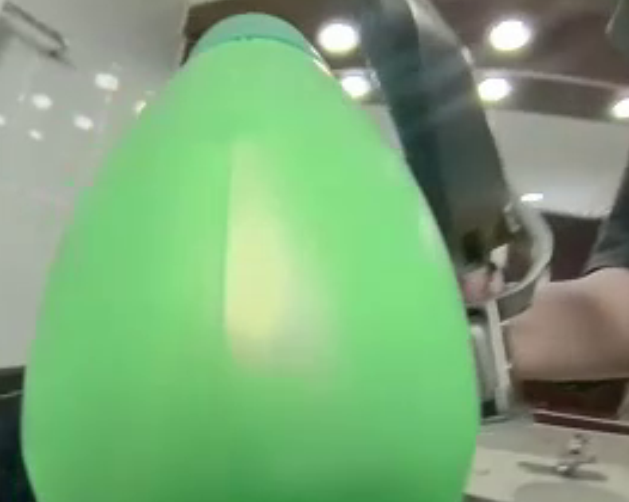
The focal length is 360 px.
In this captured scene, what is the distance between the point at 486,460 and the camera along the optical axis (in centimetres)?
89.6

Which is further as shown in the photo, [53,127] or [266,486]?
[53,127]

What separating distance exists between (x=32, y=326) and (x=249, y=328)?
90.9cm

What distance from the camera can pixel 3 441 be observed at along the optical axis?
570 mm

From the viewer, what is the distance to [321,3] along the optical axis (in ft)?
3.243

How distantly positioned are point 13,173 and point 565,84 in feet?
5.305

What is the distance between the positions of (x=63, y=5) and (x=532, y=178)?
7.829 ft

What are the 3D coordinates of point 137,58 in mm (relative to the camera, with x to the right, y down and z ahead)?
(-501, -583, 932)

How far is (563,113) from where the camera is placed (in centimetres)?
126.8

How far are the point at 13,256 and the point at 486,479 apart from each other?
124.0 cm

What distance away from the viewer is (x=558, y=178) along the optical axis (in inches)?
80.63

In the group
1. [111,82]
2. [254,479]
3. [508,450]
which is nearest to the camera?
[254,479]

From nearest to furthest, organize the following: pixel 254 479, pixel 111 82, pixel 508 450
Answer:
pixel 254 479 < pixel 111 82 < pixel 508 450

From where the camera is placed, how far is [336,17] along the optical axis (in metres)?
1.019

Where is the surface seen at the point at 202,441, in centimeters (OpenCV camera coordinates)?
(-1.3, 2.3, 3.9)

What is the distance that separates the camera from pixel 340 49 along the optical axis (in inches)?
45.30

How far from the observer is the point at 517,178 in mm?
2115

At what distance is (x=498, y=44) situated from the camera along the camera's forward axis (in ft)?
3.306

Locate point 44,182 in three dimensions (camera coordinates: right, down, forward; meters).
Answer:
(-0.611, -0.172, 0.690)

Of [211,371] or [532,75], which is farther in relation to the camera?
[532,75]

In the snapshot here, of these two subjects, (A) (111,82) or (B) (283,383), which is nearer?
(B) (283,383)
